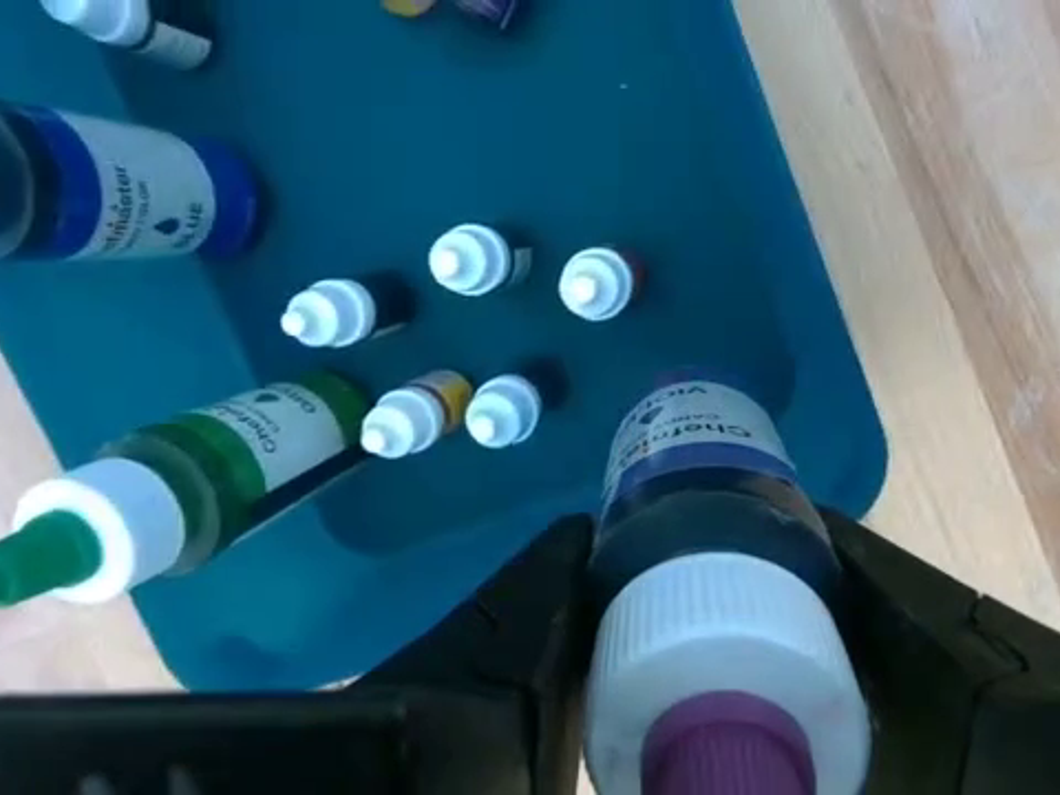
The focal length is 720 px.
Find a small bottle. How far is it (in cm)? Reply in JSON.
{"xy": [420, 411], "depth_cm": 18.7}
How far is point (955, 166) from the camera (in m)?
0.191
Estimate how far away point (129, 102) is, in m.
0.220
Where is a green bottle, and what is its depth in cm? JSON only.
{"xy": [135, 517], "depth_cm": 14.3}
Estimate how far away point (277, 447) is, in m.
0.181
